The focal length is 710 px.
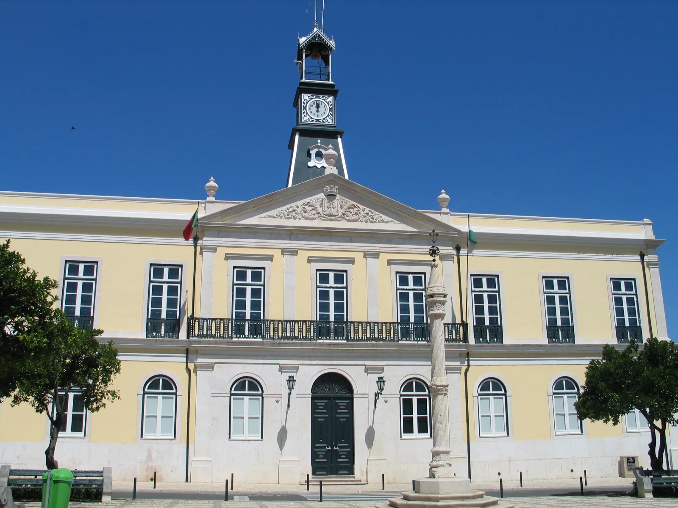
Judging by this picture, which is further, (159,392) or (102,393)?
(159,392)

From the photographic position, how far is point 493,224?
2559 cm

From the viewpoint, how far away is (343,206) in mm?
24312

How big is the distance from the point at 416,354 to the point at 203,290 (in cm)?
719

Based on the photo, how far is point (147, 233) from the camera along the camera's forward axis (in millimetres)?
23203

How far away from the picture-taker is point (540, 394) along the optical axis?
79.2ft

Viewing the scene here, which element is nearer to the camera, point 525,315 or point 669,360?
point 669,360

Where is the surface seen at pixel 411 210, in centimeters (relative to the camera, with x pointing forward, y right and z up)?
(2439, 247, 150)

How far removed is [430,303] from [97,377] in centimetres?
847

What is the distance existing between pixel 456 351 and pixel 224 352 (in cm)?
759

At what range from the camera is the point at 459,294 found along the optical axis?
24.5 metres

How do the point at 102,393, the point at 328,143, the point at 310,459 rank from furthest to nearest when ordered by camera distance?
the point at 328,143, the point at 310,459, the point at 102,393

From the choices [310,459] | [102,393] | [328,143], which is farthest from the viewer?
[328,143]

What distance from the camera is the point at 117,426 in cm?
2152

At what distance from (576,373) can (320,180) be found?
11.0 meters

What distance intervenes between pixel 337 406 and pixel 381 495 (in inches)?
163

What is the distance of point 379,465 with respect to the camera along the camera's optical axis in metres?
22.1

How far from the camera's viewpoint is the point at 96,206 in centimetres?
2344

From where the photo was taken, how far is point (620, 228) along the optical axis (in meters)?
26.4

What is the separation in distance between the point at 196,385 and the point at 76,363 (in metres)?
4.96

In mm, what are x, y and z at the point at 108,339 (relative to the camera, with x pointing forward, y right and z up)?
(21953, -7089, -2641)

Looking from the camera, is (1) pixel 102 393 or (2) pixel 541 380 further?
(2) pixel 541 380

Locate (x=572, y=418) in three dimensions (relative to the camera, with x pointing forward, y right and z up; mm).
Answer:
(24172, 7906, -5580)
